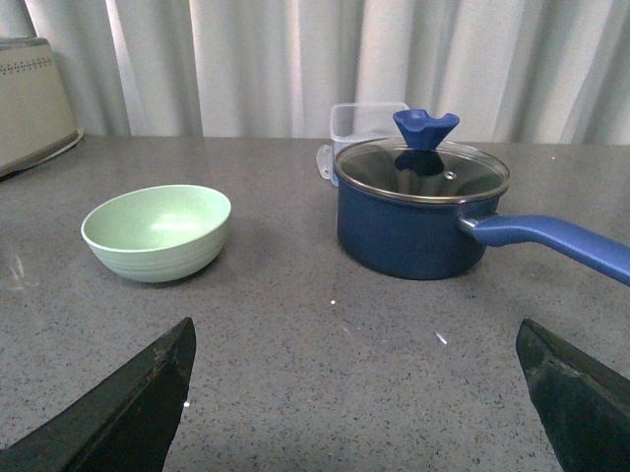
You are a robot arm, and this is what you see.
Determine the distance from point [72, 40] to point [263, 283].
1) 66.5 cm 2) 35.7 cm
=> 1) 66.5 cm
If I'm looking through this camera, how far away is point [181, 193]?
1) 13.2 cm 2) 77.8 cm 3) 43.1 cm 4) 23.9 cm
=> 3) 43.1 cm
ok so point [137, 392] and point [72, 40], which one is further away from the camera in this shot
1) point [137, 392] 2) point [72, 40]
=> 2) point [72, 40]
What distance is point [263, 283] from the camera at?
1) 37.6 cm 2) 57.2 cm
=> 1) 37.6 cm
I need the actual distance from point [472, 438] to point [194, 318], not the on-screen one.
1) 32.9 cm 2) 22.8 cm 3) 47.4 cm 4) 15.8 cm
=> 2) 22.8 cm
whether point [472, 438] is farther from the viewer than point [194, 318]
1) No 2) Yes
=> 1) No
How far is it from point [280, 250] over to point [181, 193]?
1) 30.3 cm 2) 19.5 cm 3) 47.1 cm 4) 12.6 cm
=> 4) 12.6 cm
